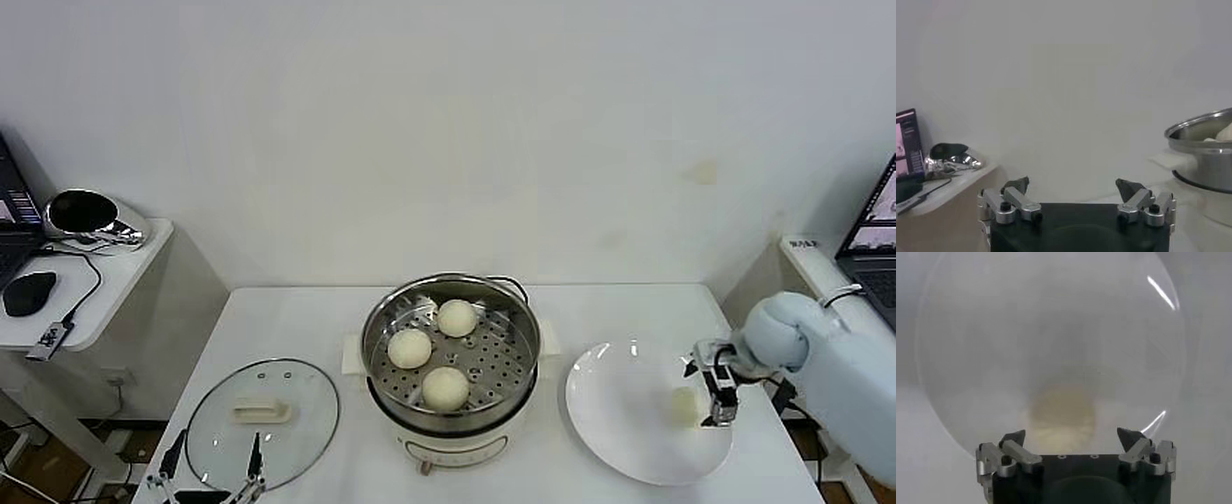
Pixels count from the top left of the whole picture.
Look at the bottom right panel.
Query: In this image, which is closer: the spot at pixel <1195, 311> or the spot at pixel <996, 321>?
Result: In the comparison between the spot at pixel <1195, 311> and the spot at pixel <996, 321>, the closer to the camera is the spot at pixel <996, 321>.
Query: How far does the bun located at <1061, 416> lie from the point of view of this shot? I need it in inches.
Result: The distance between the camera and the bun located at <1061, 416> comes out to 11.1 inches.
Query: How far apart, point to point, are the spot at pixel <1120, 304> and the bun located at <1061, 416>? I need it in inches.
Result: A straight line from the spot at pixel <1120, 304> to the bun located at <1061, 416> would be 6.3 inches long.
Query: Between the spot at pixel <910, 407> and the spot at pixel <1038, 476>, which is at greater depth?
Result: In this photo, of the spot at pixel <910, 407> and the spot at pixel <1038, 476>, the more distant one is the spot at pixel <910, 407>.
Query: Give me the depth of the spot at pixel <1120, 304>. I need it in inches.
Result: The z-distance from the camera to the spot at pixel <1120, 304> is 11.3 inches.
